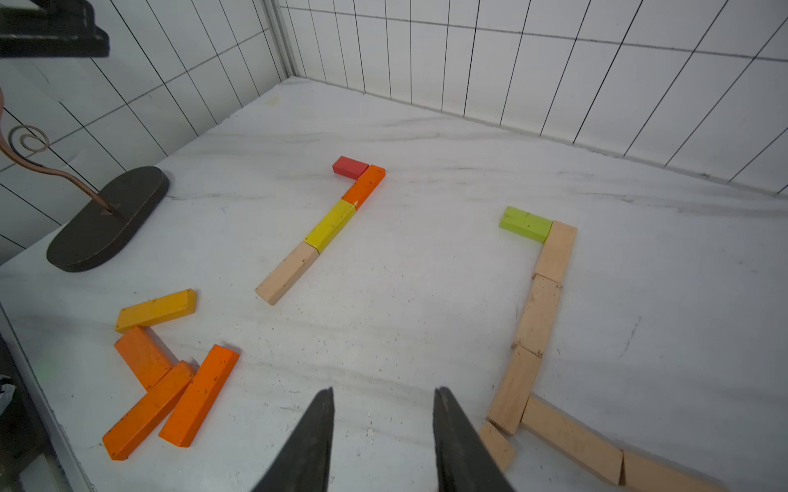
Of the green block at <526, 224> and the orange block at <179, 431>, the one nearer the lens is the orange block.
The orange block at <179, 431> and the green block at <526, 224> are eighteen inches apart.
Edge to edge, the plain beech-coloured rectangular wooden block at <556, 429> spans one inch.
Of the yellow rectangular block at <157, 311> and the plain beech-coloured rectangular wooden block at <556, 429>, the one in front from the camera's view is the plain beech-coloured rectangular wooden block.
